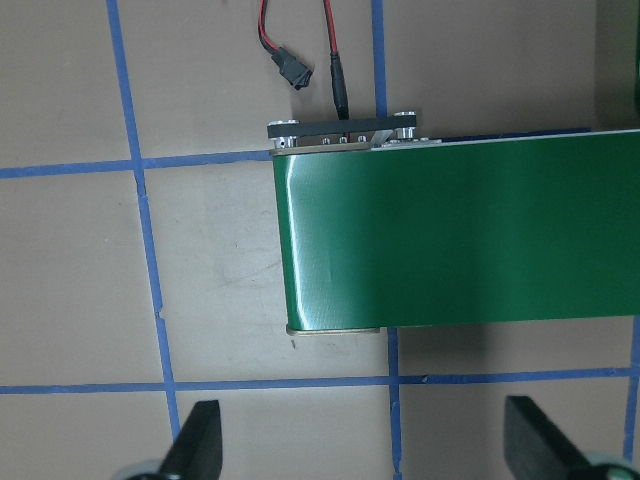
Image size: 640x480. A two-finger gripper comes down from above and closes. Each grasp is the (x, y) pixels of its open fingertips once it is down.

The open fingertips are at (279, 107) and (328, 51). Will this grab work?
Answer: Yes

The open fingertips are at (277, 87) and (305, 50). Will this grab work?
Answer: Yes

